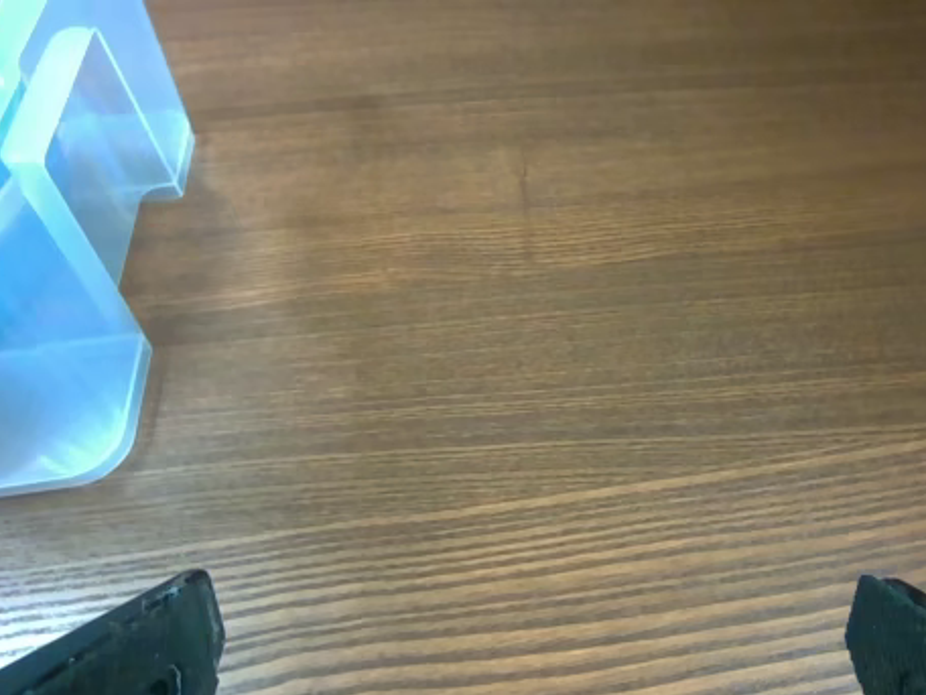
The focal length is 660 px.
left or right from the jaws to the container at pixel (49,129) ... left
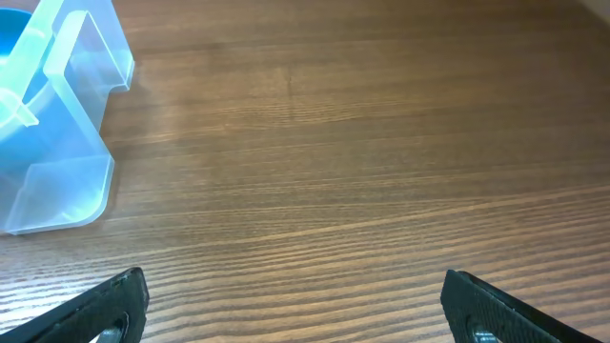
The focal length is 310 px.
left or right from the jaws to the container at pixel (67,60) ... left
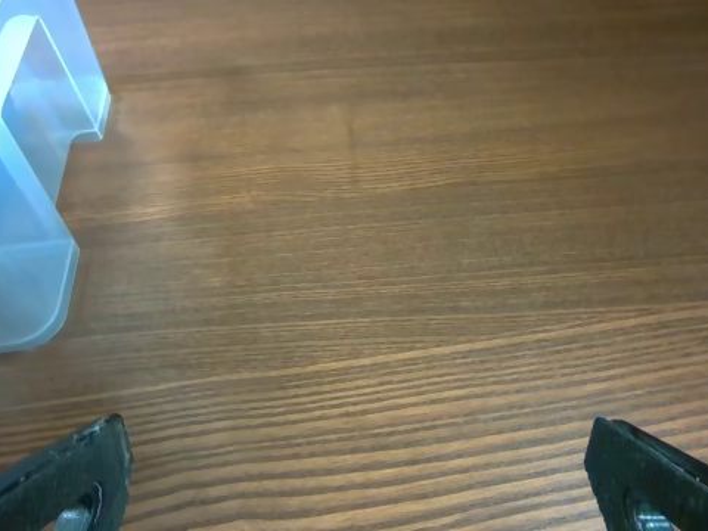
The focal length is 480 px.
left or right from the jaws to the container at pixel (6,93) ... left
